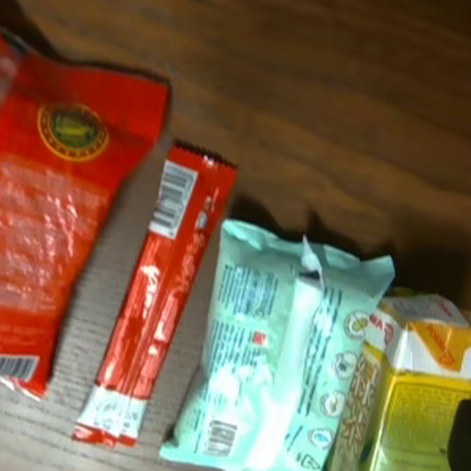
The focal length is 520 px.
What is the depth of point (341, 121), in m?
0.238
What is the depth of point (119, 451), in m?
0.276
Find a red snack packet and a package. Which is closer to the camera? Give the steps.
Red snack packet: at (18, 137), depth ≈ 20.1 cm
Package: at (297, 291), depth ≈ 22.8 cm
Depths: 20.1 < 22.8
Answer: red snack packet
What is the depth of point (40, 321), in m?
0.229
